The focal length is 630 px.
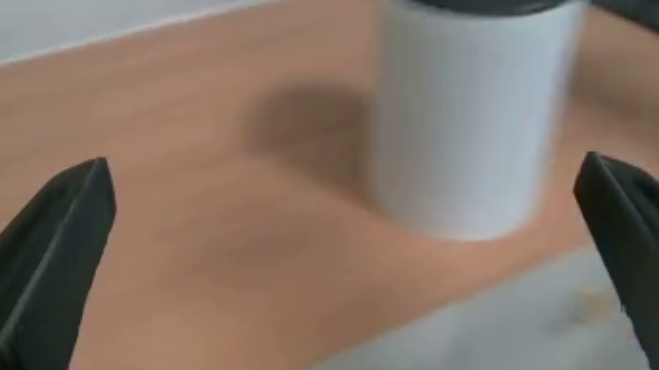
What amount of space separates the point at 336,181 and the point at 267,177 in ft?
0.22

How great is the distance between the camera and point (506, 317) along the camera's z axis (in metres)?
0.56

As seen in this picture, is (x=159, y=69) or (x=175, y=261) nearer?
(x=175, y=261)

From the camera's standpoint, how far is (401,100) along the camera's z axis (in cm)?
48.9

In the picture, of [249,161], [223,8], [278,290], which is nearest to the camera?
[278,290]

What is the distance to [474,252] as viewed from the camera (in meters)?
0.52

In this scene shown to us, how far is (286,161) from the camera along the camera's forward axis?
623 mm

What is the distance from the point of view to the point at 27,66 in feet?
2.63

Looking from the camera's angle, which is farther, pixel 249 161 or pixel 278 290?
pixel 249 161

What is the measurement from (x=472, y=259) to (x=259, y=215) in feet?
0.62

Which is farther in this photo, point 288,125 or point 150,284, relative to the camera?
point 288,125

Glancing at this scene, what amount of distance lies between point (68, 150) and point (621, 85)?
62.9cm

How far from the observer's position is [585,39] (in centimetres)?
83.6

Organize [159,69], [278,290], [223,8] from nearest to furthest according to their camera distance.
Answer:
[278,290] < [159,69] < [223,8]

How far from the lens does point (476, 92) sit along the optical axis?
449 mm

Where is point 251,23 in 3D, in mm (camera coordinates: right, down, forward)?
(-112, -230, 893)

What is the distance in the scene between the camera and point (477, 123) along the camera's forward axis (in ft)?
1.52

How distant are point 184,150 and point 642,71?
1.816 feet

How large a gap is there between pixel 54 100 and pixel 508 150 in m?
0.53

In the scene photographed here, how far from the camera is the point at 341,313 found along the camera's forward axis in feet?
1.54

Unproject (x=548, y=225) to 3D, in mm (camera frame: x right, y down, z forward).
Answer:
(190, 35, 548)

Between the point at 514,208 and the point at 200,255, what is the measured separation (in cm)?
26.5

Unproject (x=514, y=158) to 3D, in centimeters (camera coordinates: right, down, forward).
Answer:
(14.2, -2.1, 48.7)
